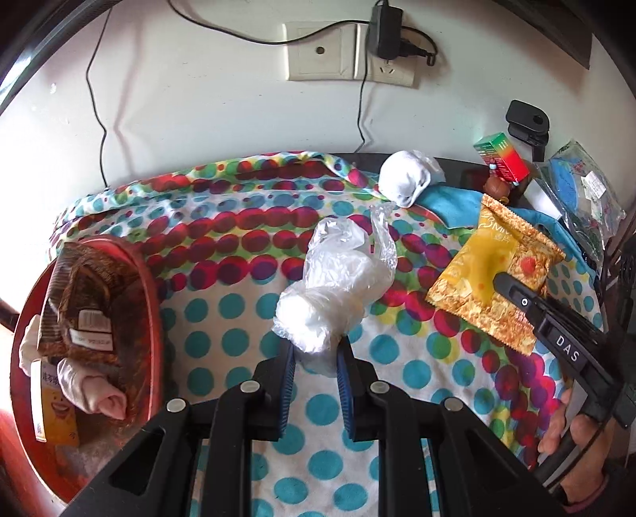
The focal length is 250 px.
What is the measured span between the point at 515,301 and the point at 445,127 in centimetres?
31.0

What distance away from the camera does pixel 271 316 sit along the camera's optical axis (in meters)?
0.202

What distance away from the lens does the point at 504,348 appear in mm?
175

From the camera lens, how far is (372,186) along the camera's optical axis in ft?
0.919

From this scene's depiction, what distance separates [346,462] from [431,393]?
0.086 meters

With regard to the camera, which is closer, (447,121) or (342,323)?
(342,323)

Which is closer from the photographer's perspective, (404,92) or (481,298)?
(481,298)

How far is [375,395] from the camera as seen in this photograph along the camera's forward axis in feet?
0.231

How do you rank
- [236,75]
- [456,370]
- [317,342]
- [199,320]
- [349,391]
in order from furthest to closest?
[236,75] > [199,320] > [456,370] > [317,342] > [349,391]

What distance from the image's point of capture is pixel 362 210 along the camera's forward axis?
0.878 ft

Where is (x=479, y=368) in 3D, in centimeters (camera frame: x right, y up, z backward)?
(14.8, -8.4, -16.9)

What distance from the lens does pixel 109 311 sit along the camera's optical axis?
0.176 m

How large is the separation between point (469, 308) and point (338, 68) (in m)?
0.309

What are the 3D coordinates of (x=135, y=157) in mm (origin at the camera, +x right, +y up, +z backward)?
(-288, 189, -281)

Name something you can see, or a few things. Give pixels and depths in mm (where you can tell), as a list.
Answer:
- dotted cloth [223,342]: 189 mm
- red tray [153,302]: 165 mm
- crumpled clear plastic bag [338,278]
- rolled sock [92,386]
- brown pouch [92,294]
- white sock [406,179]: 239 mm

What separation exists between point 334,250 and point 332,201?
0.180m

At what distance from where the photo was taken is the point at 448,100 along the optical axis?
0.854 ft

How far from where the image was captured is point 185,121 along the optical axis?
26.0 centimetres
